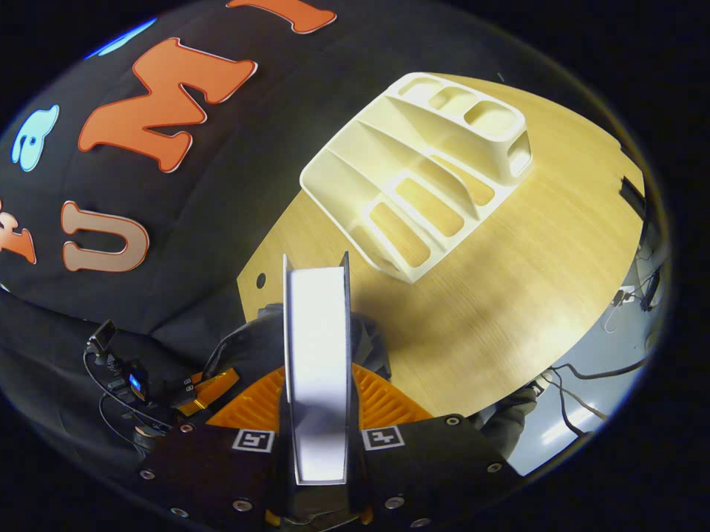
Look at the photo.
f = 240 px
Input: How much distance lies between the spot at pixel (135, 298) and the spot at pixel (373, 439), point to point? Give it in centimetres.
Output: 95.9 centimetres.
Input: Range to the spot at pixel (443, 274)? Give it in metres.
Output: 0.386 metres.
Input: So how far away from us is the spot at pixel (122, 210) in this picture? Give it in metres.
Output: 0.357 metres.
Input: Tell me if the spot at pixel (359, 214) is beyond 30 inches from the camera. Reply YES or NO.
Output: NO.
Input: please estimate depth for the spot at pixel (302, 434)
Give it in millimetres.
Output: 104 millimetres.
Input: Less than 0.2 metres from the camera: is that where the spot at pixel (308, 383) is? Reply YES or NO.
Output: YES.
